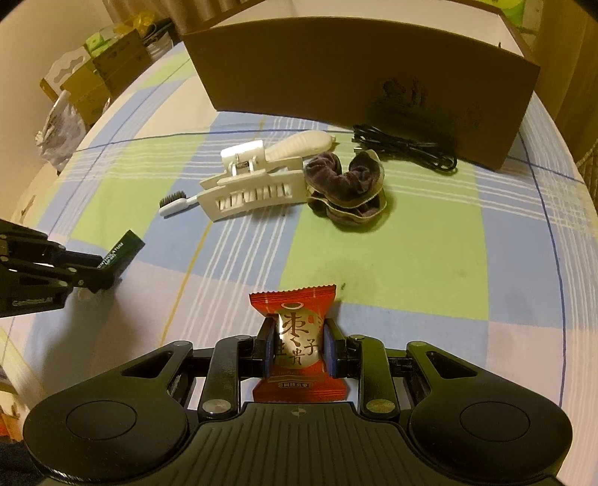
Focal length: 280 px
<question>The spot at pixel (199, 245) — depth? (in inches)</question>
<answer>8.7</answer>
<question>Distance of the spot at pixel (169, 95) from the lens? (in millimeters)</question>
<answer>380</answer>
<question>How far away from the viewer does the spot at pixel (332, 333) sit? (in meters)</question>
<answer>0.114</answer>
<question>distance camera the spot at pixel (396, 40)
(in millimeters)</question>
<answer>149</answer>
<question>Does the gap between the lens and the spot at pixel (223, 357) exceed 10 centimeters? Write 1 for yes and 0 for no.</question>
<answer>0</answer>
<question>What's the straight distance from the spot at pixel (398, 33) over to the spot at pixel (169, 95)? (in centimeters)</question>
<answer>39.2</answer>
